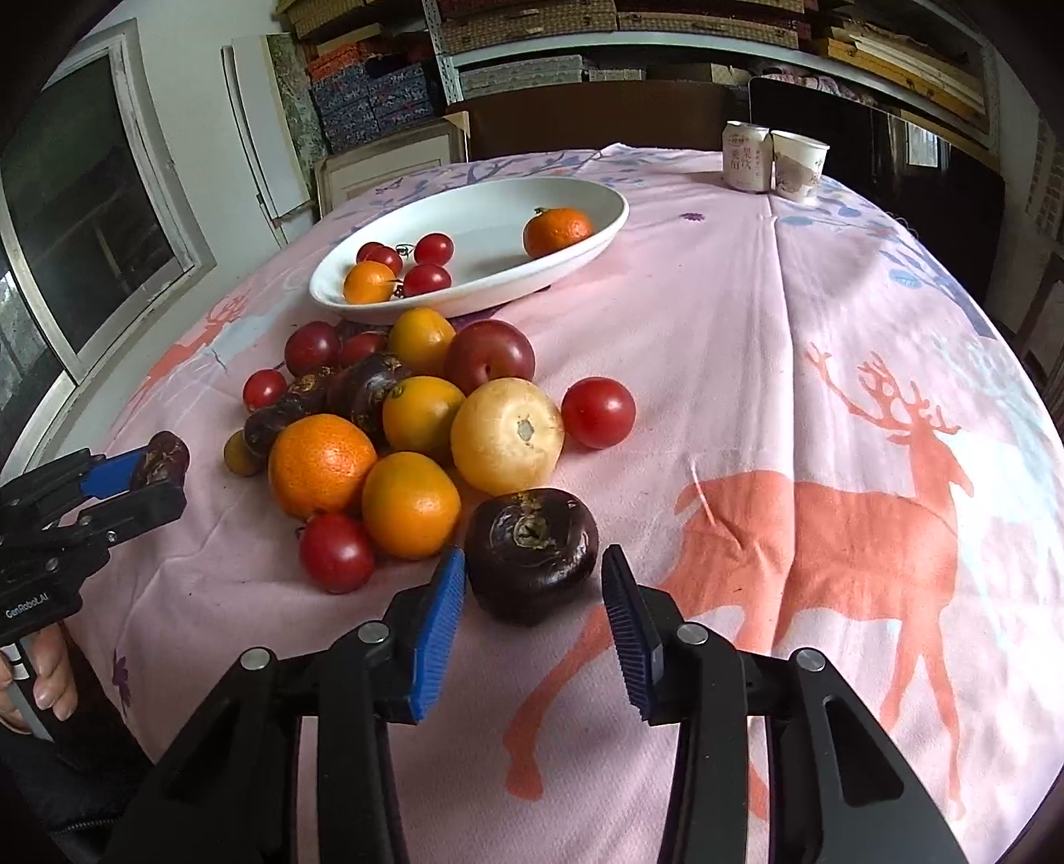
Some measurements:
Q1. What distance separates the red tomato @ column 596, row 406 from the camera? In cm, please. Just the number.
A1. 15

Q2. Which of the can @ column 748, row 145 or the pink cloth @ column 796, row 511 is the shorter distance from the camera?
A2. pink cloth

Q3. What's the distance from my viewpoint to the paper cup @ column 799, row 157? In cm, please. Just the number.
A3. 30

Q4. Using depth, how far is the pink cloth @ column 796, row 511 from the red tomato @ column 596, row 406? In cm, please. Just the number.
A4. 9

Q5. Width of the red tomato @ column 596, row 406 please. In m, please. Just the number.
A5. 0.03

